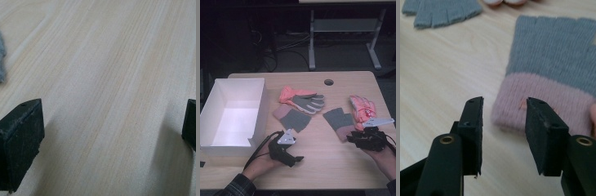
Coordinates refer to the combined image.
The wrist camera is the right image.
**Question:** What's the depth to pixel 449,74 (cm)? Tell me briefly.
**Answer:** In this image, the depth of pixel 449,74 is roughly 19.7 centimetres.

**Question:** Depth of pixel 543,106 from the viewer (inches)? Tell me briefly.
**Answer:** Measured from the camera, pixel 543,106 is 3.6 inches away.

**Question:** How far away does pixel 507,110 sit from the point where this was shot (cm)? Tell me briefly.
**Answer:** The range from the camera to pixel 507,110 is 15.1 centimetres.

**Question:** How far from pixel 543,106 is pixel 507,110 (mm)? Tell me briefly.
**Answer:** The Euclidean distance from pixel 507,110 to pixel 543,106 measures 62 millimetres.

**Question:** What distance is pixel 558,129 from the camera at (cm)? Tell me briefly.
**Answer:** Pixel 558,129 lies at roughly 7.2 centimetres from the camera.

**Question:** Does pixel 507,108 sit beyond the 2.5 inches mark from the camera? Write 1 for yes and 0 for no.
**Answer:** 1

